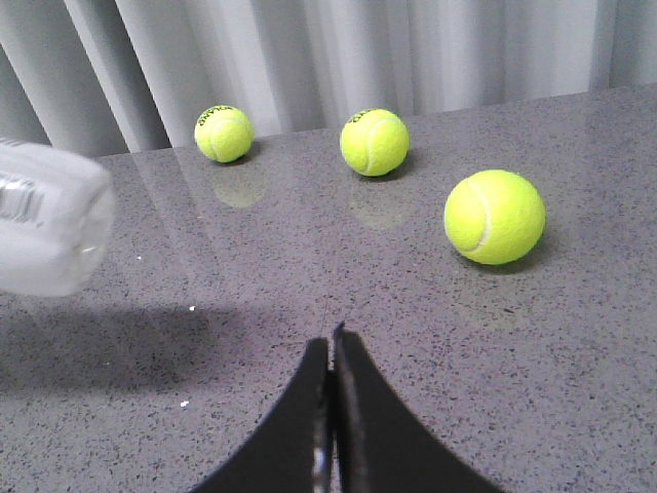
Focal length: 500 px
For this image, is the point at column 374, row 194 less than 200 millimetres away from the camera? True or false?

false

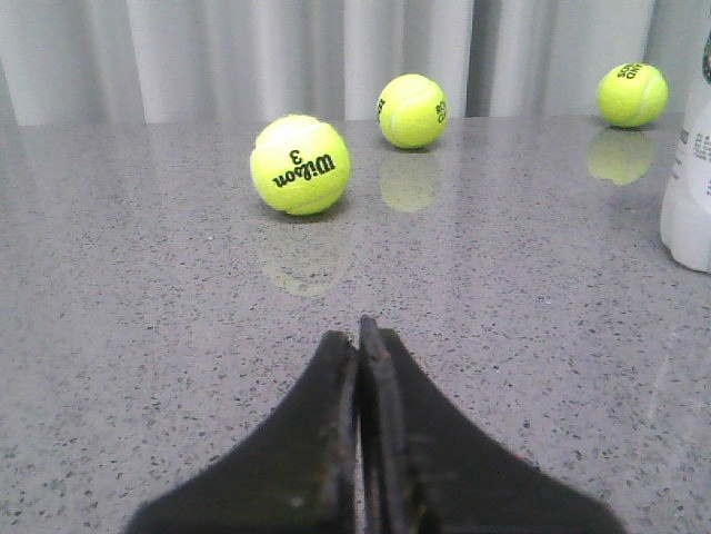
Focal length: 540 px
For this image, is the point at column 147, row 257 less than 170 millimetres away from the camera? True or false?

false

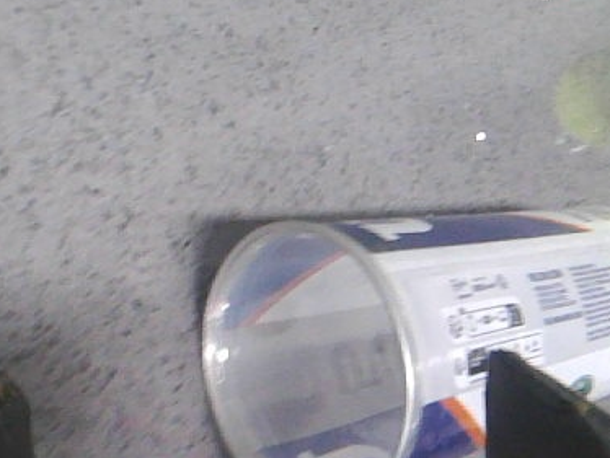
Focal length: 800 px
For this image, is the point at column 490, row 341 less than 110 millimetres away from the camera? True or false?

false

